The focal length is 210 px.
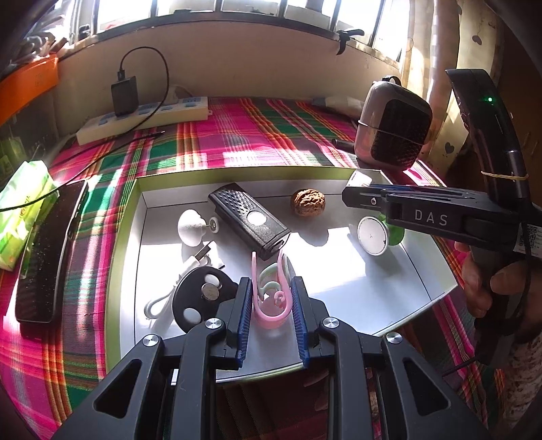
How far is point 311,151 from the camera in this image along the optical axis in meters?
0.28

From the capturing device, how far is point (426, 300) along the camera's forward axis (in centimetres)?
14.4

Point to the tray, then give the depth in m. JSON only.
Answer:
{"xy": [423, 270], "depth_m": 0.157}

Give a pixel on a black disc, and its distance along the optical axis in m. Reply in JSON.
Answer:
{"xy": [200, 301], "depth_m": 0.101}

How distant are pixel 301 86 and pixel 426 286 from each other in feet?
1.66

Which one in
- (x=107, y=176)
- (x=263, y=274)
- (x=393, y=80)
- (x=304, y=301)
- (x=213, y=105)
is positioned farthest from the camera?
(x=213, y=105)

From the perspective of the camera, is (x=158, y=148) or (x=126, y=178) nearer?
(x=126, y=178)

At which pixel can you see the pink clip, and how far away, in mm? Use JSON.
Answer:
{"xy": [271, 305], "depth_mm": 112}

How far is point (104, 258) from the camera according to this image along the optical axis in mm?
130

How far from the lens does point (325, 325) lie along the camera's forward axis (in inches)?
2.98

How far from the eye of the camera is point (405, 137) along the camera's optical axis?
0.23 m

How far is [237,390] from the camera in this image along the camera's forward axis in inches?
3.67

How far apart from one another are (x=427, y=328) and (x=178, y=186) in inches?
9.73

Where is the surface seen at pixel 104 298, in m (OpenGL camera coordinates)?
(-0.119, -0.049, -0.109)

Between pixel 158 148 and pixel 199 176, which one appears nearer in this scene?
pixel 199 176

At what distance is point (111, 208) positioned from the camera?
0.524 ft

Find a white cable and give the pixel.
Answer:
[189, 267]

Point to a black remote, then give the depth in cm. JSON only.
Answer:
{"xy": [248, 220], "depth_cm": 14.5}

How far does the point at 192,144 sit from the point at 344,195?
19.9 centimetres

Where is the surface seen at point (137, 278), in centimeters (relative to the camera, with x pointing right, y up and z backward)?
(-9.4, -3.4, -12.3)

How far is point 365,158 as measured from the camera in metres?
0.27
